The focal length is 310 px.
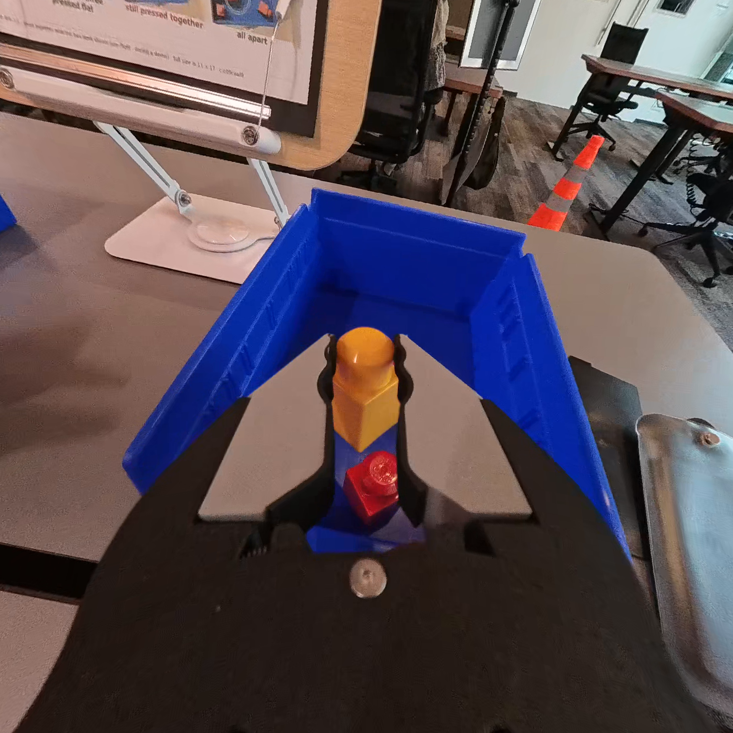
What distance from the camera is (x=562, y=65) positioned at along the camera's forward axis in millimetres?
4804

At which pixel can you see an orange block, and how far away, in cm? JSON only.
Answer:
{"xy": [363, 408], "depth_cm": 14.7}

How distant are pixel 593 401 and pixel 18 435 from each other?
49.1 cm

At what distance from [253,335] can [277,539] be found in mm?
176

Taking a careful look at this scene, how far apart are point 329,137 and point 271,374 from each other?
19.4cm

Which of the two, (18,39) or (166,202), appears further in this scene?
(166,202)

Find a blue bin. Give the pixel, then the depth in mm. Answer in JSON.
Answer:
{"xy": [222, 376], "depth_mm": 184}

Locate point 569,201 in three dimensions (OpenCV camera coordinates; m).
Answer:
(0.964, -0.785, 1.459)

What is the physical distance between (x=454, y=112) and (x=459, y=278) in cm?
483.2

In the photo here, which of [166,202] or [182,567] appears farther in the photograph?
[166,202]

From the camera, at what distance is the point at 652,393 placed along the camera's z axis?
1.091 ft

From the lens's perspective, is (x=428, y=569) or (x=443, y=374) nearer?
(x=428, y=569)

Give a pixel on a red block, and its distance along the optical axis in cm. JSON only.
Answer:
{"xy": [375, 491], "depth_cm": 18.1}

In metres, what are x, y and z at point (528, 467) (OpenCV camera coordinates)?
(0.038, 0.024, 0.073)

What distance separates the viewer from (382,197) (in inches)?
21.17

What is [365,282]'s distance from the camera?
35.8 cm

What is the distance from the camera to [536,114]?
4.664 m

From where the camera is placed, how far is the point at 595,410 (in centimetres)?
30.5

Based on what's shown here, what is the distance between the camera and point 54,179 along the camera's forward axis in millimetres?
432

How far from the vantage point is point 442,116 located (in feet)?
12.395
